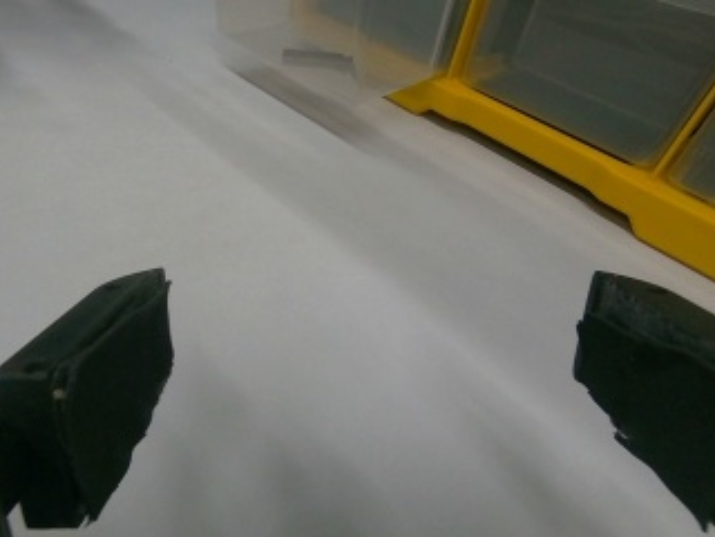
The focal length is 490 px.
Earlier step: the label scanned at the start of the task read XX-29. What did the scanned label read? The scanned label read XX-29.
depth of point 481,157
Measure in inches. 11.0 inches
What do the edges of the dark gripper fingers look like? The edges look rough and ragged, as if the covering is torn or worn.
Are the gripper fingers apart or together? Wide apart
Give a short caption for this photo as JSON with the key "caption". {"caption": "Two dark gripper fingers over a pale surface near a yellow-framed unit with clear drawers"}
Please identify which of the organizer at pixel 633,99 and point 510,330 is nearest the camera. point 510,330
